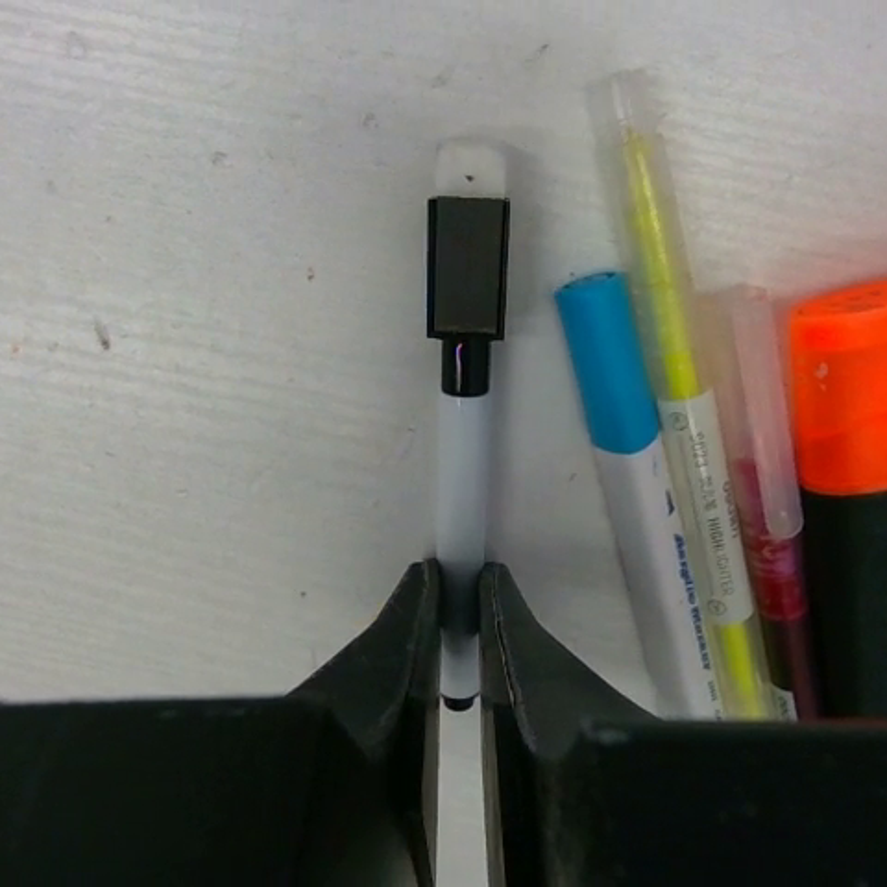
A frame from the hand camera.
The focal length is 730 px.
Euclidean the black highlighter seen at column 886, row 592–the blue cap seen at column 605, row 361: 7 centimetres
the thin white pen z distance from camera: 13 centimetres
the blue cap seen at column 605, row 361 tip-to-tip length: 3 centimetres
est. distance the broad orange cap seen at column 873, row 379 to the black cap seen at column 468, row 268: 7 centimetres
